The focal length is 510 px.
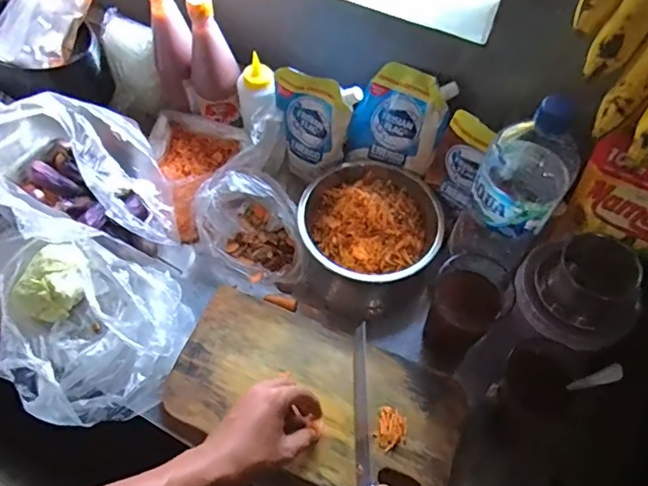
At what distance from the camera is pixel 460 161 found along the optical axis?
661 millimetres

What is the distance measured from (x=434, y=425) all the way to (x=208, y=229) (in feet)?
1.253

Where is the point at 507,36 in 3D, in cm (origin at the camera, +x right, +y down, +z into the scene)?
(21.1, -23.7, 59.6)

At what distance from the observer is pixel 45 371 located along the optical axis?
57.4cm

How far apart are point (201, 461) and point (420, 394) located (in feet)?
0.895

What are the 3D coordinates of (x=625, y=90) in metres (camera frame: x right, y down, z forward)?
(0.243, -0.123, 0.420)

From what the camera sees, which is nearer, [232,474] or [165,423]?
[232,474]

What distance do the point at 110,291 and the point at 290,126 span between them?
12.86 inches

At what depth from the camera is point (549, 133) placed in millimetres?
480

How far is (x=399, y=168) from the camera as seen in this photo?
736 mm

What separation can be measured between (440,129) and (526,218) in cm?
21.5

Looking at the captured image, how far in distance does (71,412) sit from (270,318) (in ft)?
0.839

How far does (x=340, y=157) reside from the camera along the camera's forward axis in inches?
29.31

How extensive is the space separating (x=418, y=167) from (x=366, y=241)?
0.136m

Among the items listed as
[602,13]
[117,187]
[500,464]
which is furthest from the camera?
[117,187]

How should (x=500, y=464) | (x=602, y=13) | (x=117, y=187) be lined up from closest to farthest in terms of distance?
(x=602, y=13), (x=500, y=464), (x=117, y=187)

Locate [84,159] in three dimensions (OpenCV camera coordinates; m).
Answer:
(-0.294, -0.102, 0.625)

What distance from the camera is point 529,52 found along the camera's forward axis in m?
0.592

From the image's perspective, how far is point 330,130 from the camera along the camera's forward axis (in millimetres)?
694

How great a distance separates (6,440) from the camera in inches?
41.56

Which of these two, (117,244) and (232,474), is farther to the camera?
(117,244)

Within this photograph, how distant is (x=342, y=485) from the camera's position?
554 millimetres
